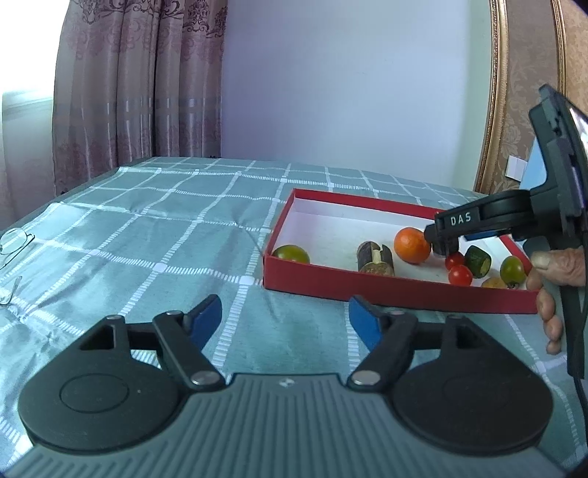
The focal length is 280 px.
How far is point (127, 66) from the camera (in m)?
0.65
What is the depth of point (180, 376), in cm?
6.1
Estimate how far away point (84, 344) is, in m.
0.07
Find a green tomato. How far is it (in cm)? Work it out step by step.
Position in the image: (290, 253)
Edges: (275, 249), (308, 256)
Apparent span = sqrt((308 - 275)^2 + (256 - 249)^2) = 34 px
Actual span ≈ 3.0 cm
Distance = focal length * actual span / apparent span = 280 * 3.0 / 34 = 24.7 cm
